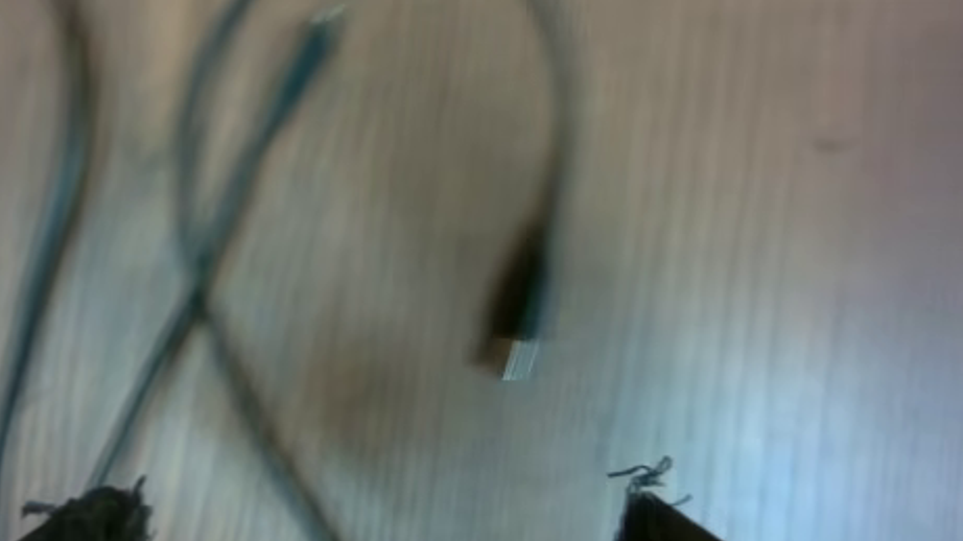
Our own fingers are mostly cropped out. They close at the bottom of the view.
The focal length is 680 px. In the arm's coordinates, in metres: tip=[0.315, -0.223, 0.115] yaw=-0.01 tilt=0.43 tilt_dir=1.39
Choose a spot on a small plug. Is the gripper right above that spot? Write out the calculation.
Small plug: at (510, 341)
Going straight down, the gripper lands at: (359, 383)
Error right in the image: about 0.049 m
Error up in the image: about 0.013 m
Image right, in the arm's axes = (cos(yaw), sin(yaw)) = (cos(-0.01), sin(-0.01)) = (1.000, -0.010)
Image up, in the arm's axes = (-sin(yaw), cos(yaw)) = (0.010, 1.000)
Move = error right * image right + error up * image up = 0.049 * (1.000, -0.010) + 0.013 * (0.010, 1.000) = (0.049, 0.013) m
Goal = tip + move = (0.315, -0.223) + (0.049, 0.013) = (0.364, -0.210) m
Distance to move = sqrt(0.049^2 + 0.013^2) = 0.051 m
Lined up (within 0.02 m)? 0.051 >= 0.02, so no
